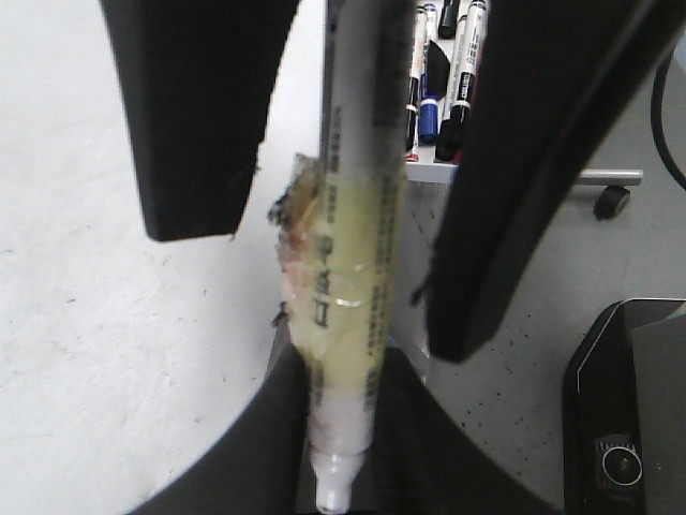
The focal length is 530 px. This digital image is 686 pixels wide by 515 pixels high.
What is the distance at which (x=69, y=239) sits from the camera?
19.3 centimetres

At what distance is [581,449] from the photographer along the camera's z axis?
871mm

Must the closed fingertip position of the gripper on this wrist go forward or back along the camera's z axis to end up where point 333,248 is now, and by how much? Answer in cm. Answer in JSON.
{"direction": "back", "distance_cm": 1.9}

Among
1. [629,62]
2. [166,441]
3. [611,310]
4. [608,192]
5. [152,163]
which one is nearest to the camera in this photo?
[629,62]

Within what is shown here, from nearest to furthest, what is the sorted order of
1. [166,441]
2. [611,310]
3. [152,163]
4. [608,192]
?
[152,163]
[166,441]
[611,310]
[608,192]

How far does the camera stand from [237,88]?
4.09 inches

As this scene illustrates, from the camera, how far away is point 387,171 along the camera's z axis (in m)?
0.095

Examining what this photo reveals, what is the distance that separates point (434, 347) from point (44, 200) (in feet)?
0.560

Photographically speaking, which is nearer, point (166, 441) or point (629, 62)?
point (629, 62)

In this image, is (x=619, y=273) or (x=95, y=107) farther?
(x=619, y=273)

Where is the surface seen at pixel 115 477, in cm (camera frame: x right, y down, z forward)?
(-7.8, 8.2, 18.2)

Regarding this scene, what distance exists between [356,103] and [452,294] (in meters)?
0.038

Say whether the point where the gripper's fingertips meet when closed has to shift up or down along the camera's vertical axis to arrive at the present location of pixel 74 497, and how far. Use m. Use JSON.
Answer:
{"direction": "down", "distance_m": 0.053}

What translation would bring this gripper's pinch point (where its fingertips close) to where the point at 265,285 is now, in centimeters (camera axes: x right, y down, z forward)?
(-3.3, -1.2, 10.8)

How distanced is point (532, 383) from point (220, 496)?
103.0 cm

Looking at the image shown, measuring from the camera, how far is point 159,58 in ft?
0.290

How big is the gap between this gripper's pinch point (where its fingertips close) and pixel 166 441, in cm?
10.7

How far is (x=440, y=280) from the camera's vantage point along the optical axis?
7.0 cm

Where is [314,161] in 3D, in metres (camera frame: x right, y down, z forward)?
(-0.006, -0.014, 0.101)

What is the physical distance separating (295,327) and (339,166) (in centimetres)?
3.7

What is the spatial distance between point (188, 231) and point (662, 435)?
2.576ft

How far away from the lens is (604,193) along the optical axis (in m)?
1.043

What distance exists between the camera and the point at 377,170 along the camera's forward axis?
0.094 metres

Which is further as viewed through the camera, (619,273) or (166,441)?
(619,273)

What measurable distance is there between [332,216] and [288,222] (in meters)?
0.015

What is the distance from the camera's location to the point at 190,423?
0.197 metres

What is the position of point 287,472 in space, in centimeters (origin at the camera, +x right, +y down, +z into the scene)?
(-0.7, 3.1, 6.9)
